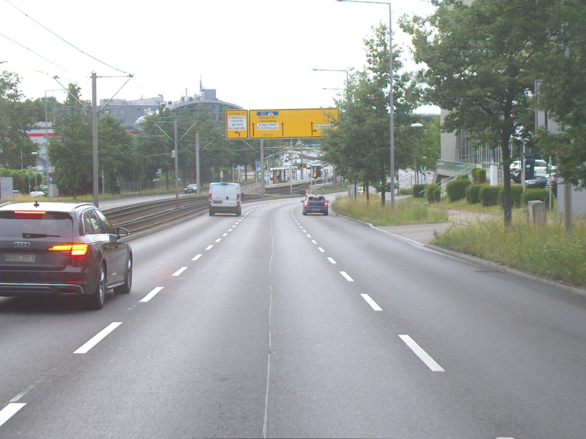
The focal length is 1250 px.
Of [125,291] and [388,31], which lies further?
[388,31]

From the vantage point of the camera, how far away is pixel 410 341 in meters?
13.4

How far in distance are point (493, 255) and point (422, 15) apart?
7895mm

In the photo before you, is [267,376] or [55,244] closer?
[267,376]

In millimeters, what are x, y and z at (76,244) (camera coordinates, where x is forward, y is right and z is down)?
(15123, -2611, 296)

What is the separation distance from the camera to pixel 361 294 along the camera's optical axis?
775 inches

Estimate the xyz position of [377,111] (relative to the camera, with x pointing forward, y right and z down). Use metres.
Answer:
(72.79, 4.90, -6.25)

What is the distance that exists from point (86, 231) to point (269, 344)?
3.33 meters

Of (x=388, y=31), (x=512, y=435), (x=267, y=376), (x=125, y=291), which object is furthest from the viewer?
(x=388, y=31)

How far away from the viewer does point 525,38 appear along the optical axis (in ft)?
70.0

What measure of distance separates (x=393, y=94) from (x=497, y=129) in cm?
3316

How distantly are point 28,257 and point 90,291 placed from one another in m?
0.86

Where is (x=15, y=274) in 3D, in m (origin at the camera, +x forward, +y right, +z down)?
(14.96, -3.31, 0.66)

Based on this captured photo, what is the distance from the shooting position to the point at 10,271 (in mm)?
14985

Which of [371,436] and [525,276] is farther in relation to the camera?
[525,276]

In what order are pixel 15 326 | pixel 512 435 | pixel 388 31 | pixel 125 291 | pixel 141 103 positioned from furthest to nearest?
pixel 388 31
pixel 141 103
pixel 125 291
pixel 15 326
pixel 512 435

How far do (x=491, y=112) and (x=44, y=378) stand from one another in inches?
926

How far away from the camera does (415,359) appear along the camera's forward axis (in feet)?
39.2

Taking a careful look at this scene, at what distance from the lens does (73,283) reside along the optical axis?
15.0m

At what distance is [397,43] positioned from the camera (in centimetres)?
7070

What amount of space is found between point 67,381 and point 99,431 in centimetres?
225

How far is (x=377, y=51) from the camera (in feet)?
231

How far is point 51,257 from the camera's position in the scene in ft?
49.6
